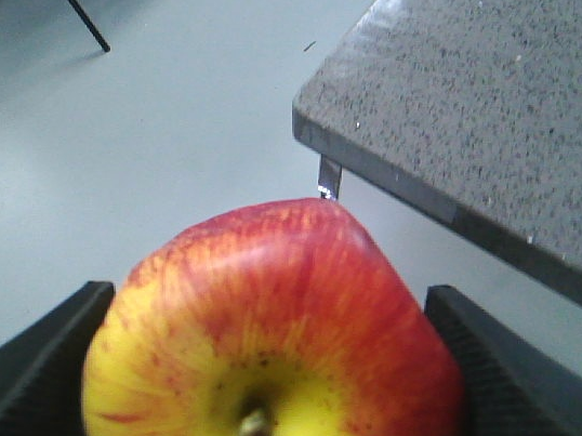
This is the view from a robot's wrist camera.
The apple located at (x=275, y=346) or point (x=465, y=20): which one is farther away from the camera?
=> point (x=465, y=20)
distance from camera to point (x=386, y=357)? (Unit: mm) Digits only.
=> 90
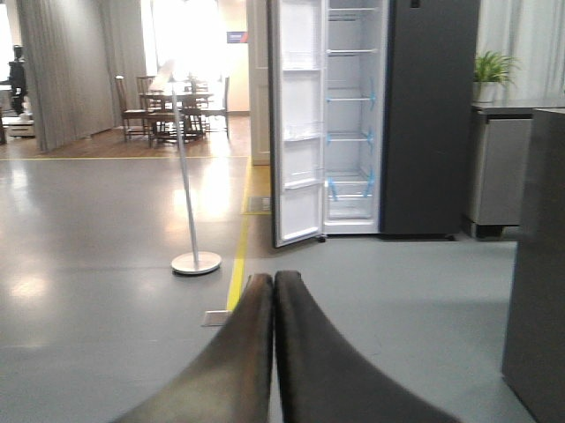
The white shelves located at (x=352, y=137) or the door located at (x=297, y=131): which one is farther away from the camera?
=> white shelves
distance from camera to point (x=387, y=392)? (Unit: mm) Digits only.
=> 65
